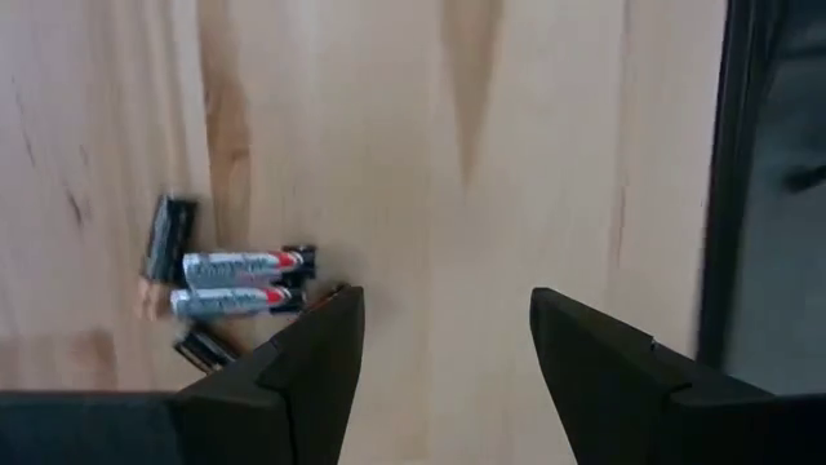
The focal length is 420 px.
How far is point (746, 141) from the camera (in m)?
0.215
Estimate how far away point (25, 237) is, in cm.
17.1
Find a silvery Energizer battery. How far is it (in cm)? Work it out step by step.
Position in the image: (199, 304)
Edge pixels: (170, 305), (303, 299)
Span in pixels = √((303 − 170)² + (305 − 299)²) = 133 px
Physical span ≈ 5.4 cm
Depth = focal length × physical span / span in pixels = 420 × 5.4 / 133 = 17.1 cm
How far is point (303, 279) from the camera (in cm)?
17.9
